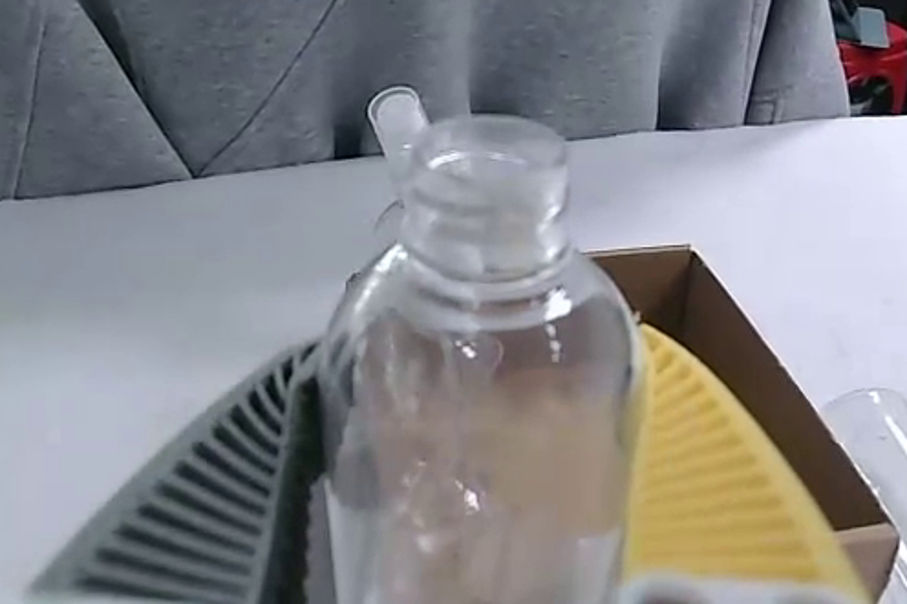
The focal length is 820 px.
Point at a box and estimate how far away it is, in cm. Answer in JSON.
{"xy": [673, 290], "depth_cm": 36.5}
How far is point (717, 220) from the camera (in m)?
0.447
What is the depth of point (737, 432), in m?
0.095
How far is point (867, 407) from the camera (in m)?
0.330
